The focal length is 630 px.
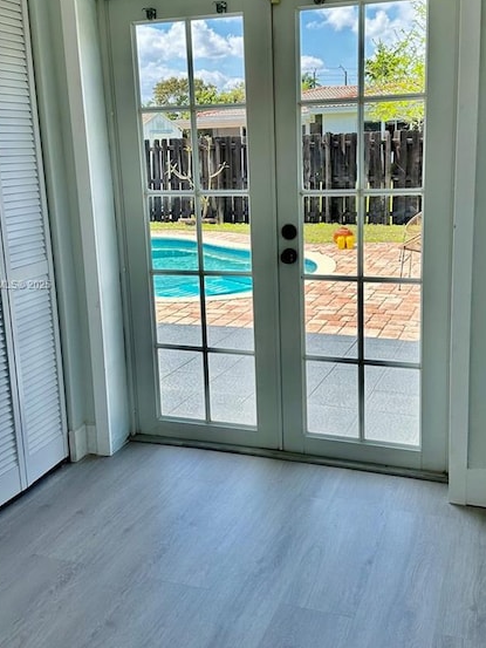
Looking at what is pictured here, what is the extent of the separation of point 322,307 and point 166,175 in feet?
2.96

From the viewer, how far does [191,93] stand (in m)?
2.64

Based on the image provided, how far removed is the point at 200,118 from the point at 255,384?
47.1 inches

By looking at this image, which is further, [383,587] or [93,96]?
[93,96]

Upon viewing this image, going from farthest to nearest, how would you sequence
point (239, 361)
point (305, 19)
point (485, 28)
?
point (239, 361), point (305, 19), point (485, 28)

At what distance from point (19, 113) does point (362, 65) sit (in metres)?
1.38

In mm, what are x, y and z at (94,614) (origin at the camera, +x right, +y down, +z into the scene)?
(-452, 885, 2016)

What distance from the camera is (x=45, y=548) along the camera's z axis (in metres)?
2.36

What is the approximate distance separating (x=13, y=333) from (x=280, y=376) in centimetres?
113

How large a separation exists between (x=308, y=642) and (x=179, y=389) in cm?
141

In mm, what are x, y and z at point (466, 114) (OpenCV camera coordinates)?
(780, -731, 2123)

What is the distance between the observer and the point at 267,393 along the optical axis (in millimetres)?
2858

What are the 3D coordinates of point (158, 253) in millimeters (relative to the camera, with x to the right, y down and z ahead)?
(-385, -326, 2906)

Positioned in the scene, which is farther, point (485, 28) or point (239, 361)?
point (239, 361)

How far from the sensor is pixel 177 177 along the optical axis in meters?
2.76

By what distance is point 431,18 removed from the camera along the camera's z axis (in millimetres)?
2228

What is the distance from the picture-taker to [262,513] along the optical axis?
249cm

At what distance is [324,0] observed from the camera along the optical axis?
7.73 feet

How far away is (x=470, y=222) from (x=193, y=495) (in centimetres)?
153

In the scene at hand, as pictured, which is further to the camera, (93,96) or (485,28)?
(93,96)

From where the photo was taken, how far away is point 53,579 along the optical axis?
2.19 m

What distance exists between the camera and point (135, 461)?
294 centimetres

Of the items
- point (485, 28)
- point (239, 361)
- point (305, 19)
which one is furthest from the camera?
point (239, 361)
